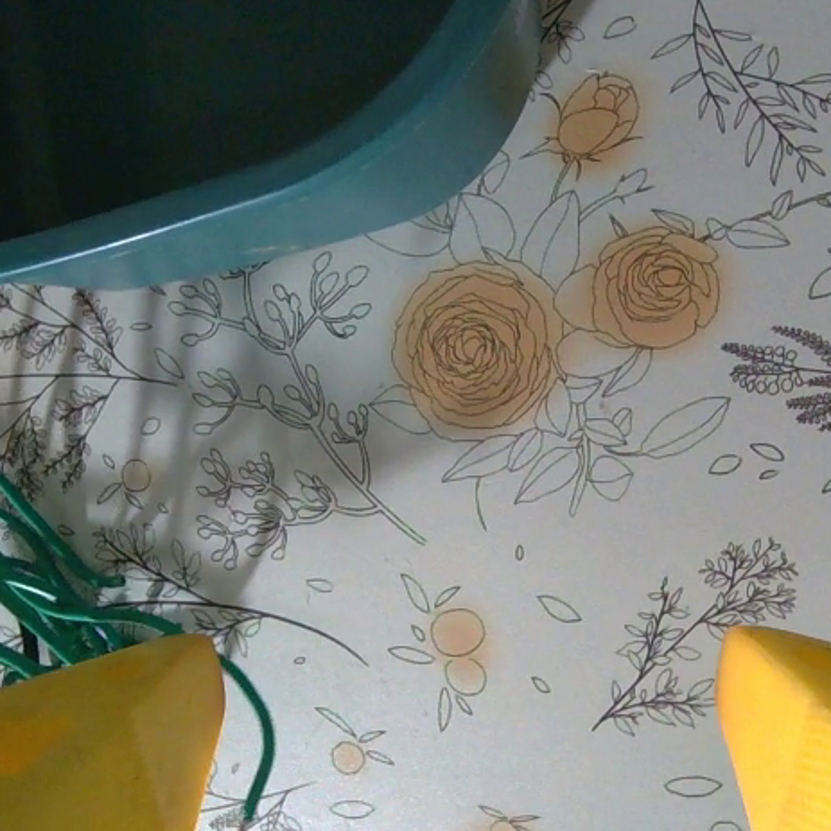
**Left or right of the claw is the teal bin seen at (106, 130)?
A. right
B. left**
B

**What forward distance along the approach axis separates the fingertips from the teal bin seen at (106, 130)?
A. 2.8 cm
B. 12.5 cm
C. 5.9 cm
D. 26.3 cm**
B

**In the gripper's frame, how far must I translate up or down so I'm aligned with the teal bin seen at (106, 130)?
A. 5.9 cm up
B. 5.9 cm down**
A

